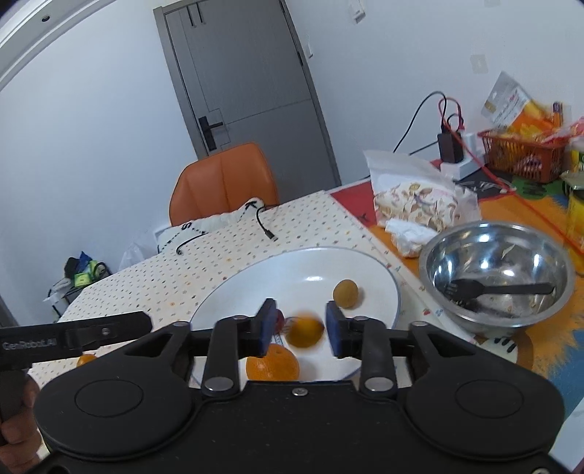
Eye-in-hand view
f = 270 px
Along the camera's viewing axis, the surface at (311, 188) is 193.3 centimeters out.
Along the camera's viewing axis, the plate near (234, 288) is 31.4 centimeters out.
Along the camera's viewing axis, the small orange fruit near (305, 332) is 12.3 centimeters out.
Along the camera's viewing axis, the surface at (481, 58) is 46.3 centimeters out.
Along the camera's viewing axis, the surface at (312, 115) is 174.3 centimeters out.
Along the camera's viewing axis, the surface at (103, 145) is 143.3 centimeters out.
